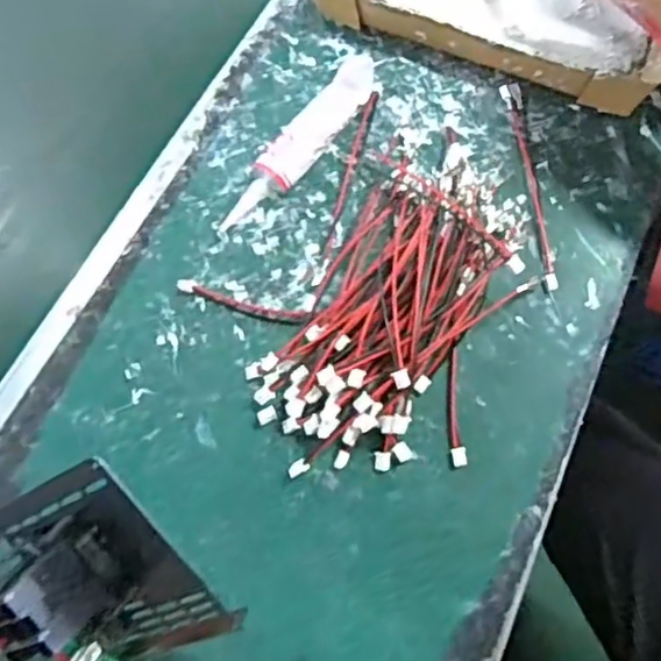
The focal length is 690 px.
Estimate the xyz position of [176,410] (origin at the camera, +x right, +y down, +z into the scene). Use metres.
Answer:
(-0.077, 0.037, 0.399)

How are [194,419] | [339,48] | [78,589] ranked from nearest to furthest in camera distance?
[78,589]
[194,419]
[339,48]

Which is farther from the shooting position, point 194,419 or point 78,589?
point 194,419

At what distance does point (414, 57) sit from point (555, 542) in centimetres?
40.8

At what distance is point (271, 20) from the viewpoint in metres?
0.454

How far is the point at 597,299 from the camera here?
0.374 meters

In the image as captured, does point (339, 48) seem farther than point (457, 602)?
Yes

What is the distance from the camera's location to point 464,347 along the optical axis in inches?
14.96

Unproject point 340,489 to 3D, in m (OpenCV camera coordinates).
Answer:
(0.008, 0.075, 0.375)

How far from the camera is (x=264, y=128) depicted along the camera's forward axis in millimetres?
432

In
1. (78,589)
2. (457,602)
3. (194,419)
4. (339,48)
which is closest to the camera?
(78,589)

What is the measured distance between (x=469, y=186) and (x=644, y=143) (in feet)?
0.408

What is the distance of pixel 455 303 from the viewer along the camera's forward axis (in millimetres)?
364

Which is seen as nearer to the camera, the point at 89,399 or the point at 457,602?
the point at 457,602

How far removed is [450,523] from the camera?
1.192 ft

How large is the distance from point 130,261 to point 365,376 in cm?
15.9

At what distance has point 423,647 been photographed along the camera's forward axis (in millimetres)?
355

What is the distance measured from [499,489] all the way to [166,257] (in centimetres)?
22.3

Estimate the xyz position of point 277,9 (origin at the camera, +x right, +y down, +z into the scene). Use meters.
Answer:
(-0.038, -0.221, 0.456)

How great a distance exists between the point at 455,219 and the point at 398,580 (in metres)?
0.178

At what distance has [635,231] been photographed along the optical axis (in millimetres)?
383

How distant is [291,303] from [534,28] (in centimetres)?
23.9

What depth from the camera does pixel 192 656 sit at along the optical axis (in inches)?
14.73
